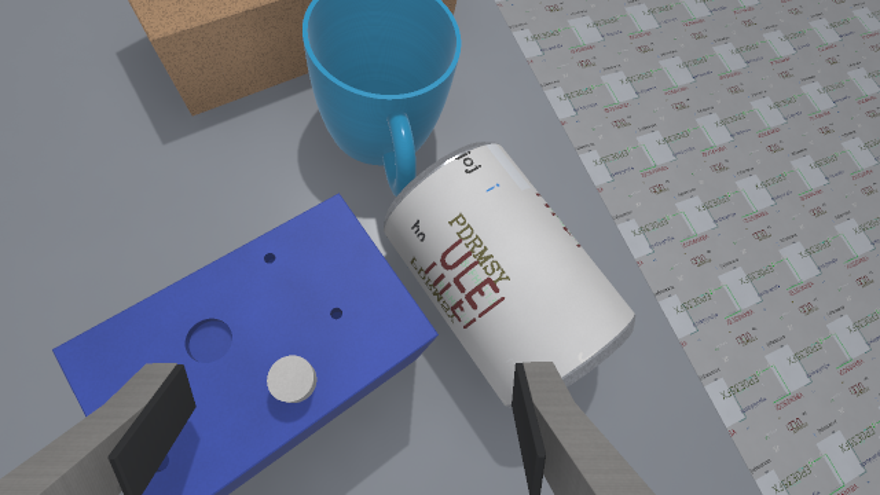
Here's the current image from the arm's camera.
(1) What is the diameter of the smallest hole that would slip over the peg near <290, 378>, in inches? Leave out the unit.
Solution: 0.6
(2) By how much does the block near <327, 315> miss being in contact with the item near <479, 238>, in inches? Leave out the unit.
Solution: 0.7
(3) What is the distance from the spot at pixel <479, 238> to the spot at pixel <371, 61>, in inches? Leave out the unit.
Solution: 6.0
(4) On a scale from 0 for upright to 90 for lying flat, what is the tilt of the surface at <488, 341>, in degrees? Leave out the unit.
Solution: 28
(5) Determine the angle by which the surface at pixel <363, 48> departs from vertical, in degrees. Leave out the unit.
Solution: 7
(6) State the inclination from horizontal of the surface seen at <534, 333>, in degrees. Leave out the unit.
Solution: 31
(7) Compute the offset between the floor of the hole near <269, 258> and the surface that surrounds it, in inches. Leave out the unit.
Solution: 0.3
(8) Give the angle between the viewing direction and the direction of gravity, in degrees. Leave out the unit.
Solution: 22
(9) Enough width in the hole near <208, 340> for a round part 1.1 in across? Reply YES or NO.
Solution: NO
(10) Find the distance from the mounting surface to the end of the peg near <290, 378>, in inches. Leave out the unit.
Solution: 0.4
